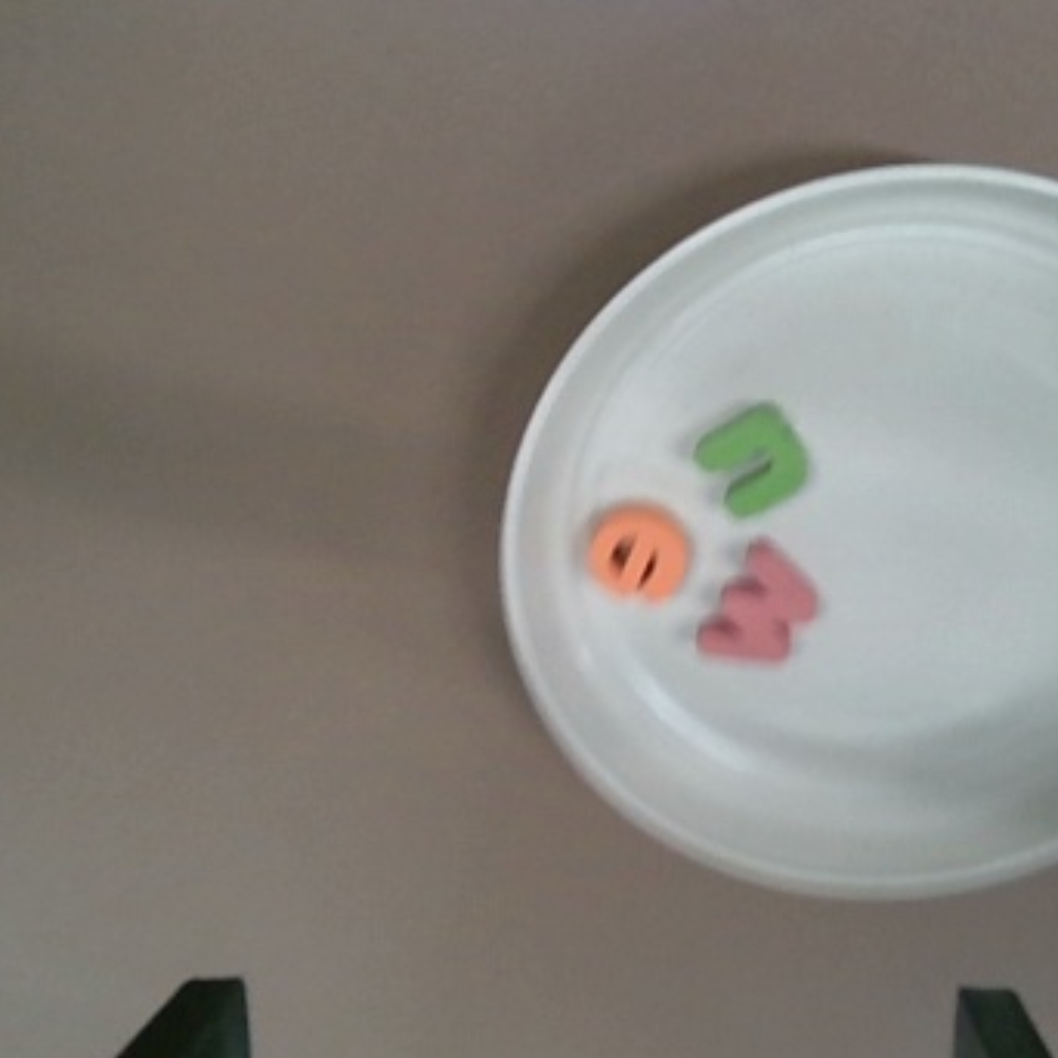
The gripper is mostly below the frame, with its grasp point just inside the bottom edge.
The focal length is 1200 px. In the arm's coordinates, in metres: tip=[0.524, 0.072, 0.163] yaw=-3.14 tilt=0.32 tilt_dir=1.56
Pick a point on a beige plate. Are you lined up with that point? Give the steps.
Beige plate: pixel (1056, 453)
Going straight down, the gripper lands at: (644, 545)
Offset right in the picture ≈ 0.105 m
Offset up in the picture ≈ 0.023 m
Picture right, in the arm's axes = (cos(yaw), sin(yaw)) = (cos(-3.14), sin(-3.14)) = (-1.000, -0.002)
Picture up, in the arm's axes = (-sin(yaw), cos(yaw)) = (0.002, -1.000)
Move = offset right × picture right + offset up × picture up = 0.105 × (-1.000, -0.002) + 0.023 × (0.002, -1.000) = (-0.105, -0.023) m
New position = tip + move = (0.524, 0.072) + (-0.105, -0.023) = (0.419, 0.049) m
Distance to move = √((-0.105)² + (-0.023)²) = 0.107 m
Lined up (within 0.02 m)? 0.107 ≥ 0.02, so no
